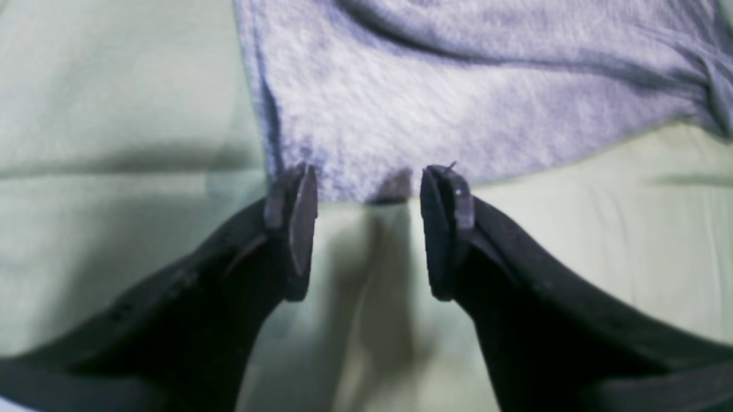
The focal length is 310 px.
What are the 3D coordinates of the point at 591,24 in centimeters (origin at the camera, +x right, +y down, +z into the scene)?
(14.6, -12.3, 20.4)

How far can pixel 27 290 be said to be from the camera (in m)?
0.087

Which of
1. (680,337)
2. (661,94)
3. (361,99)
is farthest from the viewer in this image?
(661,94)

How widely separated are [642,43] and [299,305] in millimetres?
289

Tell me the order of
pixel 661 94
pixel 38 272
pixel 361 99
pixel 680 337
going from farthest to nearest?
1. pixel 661 94
2. pixel 361 99
3. pixel 38 272
4. pixel 680 337

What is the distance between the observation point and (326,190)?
0.124 m

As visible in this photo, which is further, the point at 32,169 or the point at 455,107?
the point at 455,107

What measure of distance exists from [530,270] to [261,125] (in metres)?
0.103

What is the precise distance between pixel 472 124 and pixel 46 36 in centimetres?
16.4

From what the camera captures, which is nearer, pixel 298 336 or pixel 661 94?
pixel 298 336

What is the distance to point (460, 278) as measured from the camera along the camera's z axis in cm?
8.4

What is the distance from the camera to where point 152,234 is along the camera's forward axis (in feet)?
0.333

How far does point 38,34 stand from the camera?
98mm

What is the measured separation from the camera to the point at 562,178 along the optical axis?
18.6cm

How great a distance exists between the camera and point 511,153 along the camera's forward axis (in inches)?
6.43

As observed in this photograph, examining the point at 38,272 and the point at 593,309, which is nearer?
the point at 593,309

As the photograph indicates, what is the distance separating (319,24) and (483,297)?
0.417 ft

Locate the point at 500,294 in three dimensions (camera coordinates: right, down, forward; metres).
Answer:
(0.029, 0.019, 0.070)

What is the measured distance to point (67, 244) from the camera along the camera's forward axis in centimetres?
9.3

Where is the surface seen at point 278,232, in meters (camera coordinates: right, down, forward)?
(-0.023, 0.006, 0.077)

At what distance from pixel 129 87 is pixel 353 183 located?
8.4 cm

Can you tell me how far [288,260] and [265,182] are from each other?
0.046 meters

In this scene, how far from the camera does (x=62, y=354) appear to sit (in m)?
0.048
